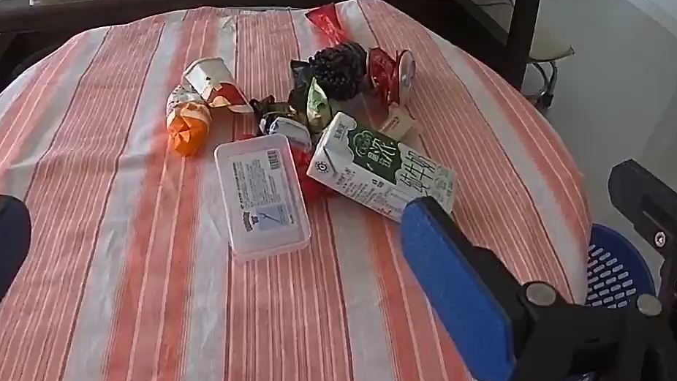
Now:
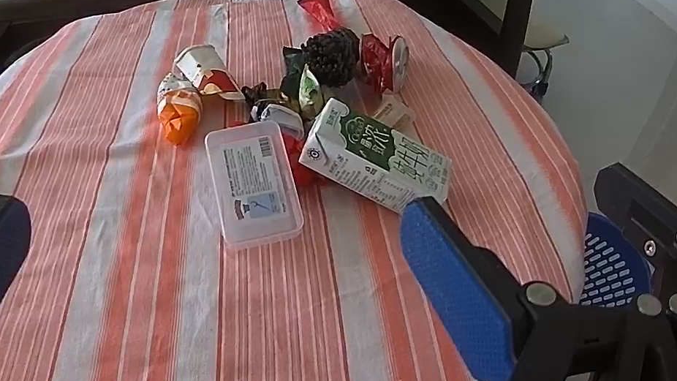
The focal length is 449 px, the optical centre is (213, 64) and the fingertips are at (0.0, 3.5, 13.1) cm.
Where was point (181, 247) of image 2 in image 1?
[190, 257]
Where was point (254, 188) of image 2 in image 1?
[262, 200]
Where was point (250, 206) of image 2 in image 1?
[259, 218]
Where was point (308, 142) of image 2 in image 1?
[316, 155]
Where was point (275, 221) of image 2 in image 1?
[283, 233]
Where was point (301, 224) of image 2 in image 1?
[309, 236]
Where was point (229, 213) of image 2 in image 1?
[238, 225]
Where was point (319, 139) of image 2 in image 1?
[327, 152]
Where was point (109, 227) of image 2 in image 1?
[118, 238]
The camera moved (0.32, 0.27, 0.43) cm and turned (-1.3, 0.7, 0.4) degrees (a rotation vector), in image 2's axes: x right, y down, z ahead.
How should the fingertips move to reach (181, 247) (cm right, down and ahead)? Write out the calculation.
In image 1: (190, 257)
Lens distortion: small
Without the rotation = (190, 257) rotated by (1.3, -0.7, -0.4) degrees = (186, 245)
Disparity in x = 186 - 181 = 5 px, too small to triangulate
Depth by eye ≈ 31.9 cm
Right of the camera ≈ -2.4 cm
Down from the camera ≈ 13.9 cm
Offset = (right, down, depth) - fingertips = (-2.4, 13.9, 31.9) - (0.0, 3.5, 13.1) = (-2.4, 10.4, 18.8) cm
Between the fingers? no
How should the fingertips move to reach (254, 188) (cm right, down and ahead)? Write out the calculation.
In image 1: (262, 200)
Lens distortion: small
Without the rotation = (262, 200) rotated by (1.3, -0.7, -0.4) degrees = (257, 188)
Disparity in x = 257 - 254 = 3 px, too small to triangulate
Depth by eye ≈ 30.9 cm
Right of the camera ≈ 2.9 cm
Down from the camera ≈ 8.8 cm
Offset = (right, down, depth) - fingertips = (2.9, 8.8, 30.9) - (0.0, 3.5, 13.1) = (2.9, 5.3, 17.8) cm
Between the fingers? no
